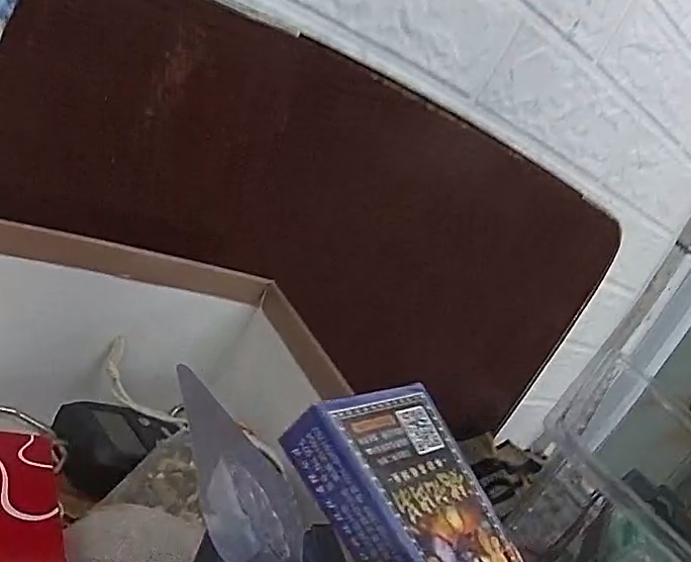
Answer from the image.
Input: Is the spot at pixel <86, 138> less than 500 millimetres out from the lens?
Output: yes
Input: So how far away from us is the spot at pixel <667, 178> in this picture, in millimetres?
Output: The camera is 669 millimetres from the spot at pixel <667, 178>.
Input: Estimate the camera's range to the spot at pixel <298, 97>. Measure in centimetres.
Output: 35.7 centimetres from the camera.
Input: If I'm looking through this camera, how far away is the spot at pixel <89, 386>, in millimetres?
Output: That's 352 millimetres.
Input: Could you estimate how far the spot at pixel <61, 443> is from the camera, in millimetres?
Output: Looks like 304 millimetres.
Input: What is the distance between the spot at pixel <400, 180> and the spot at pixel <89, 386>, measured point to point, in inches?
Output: I'd say 8.0 inches.
